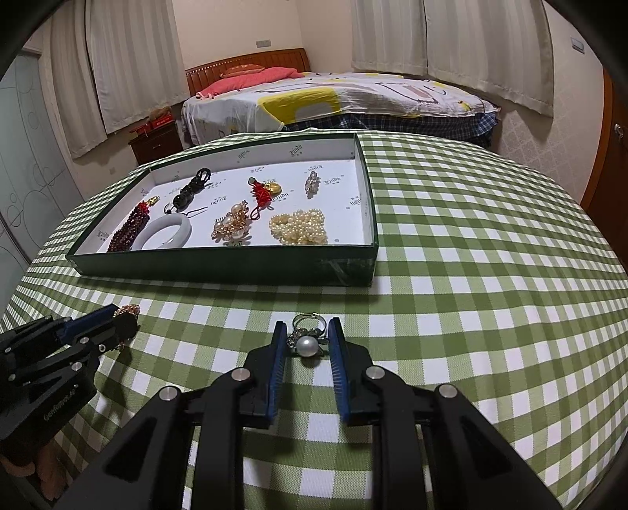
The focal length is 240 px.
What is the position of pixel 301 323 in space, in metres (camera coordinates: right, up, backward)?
(-0.003, -0.031, -0.135)

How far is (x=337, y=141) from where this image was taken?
26.8cm

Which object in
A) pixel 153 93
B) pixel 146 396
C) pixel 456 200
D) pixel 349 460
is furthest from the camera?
pixel 153 93

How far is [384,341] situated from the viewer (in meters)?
0.121

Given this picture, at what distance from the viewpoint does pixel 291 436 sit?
0.306ft

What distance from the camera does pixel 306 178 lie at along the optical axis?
0.833ft

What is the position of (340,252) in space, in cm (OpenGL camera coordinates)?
(1.8, 0.9, -12.6)

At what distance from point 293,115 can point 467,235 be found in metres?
0.511

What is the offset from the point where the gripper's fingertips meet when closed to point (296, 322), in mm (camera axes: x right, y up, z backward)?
(-7, 6, -7)

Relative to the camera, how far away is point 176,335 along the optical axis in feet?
0.452

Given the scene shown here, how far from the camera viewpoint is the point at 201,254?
0.140m

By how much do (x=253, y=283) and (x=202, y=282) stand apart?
0.041 metres

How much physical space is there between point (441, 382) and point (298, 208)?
0.178 metres

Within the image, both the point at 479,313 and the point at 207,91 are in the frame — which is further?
the point at 207,91

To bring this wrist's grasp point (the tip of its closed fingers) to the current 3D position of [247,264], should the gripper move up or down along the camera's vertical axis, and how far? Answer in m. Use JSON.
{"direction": "up", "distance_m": 0.039}

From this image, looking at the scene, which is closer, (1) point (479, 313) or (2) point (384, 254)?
(1) point (479, 313)

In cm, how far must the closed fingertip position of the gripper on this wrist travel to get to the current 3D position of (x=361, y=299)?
3.9

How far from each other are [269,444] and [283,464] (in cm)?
1.2

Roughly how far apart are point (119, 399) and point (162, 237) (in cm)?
16.5

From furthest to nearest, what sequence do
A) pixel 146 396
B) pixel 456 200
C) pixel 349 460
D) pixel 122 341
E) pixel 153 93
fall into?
pixel 153 93 → pixel 456 200 → pixel 122 341 → pixel 146 396 → pixel 349 460

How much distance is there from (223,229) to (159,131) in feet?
7.096

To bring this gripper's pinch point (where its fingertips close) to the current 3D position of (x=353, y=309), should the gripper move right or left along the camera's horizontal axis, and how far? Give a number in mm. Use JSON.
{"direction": "right", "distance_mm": 27}

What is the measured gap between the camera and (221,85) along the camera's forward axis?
5.018 feet

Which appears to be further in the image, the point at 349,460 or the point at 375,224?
the point at 375,224

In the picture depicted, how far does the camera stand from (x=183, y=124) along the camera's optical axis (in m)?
1.854

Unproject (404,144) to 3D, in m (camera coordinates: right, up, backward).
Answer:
(0.148, 0.187, -0.305)

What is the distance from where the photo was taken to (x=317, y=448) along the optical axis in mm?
87
